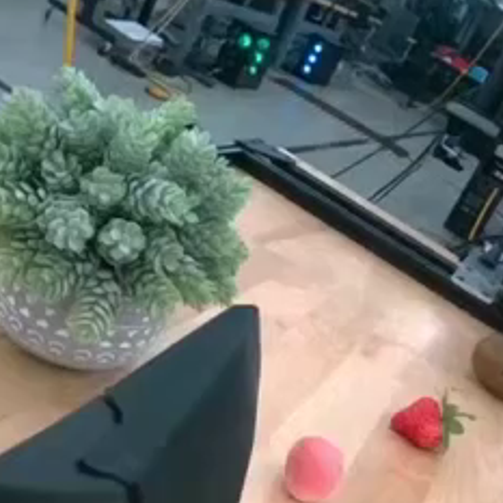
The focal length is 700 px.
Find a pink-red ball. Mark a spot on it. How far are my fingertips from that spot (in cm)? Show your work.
Where the fingertips would meet: at (409, 342), depth ≈ 11.0 cm
Pink-red ball: at (318, 458), depth ≈ 35.8 cm
Forward = object depth − fingertip depth = 35.8 − 11.0 = 24.8 cm
Right of the fingertips ≈ -2.3 cm
Down from the fingertips ≈ 10.3 cm
Total distance = √(forward² + right² + down²) = √(24.8² + (-2.3)² + 10.3²) = 27.0 cm
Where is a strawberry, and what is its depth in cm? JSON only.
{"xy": [428, 422], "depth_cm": 46.1}
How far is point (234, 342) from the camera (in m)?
0.091
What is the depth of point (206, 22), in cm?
388.4
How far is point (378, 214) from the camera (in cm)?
84.2
